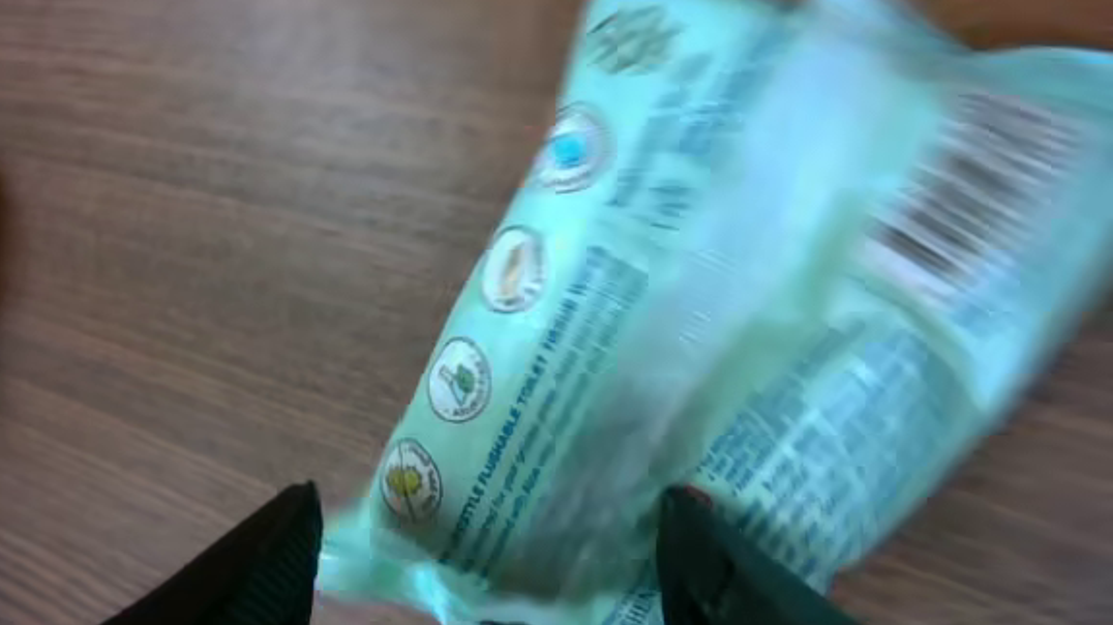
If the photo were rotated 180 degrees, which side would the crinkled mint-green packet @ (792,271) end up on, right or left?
left

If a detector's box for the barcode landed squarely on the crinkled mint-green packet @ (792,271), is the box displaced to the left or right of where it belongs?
left

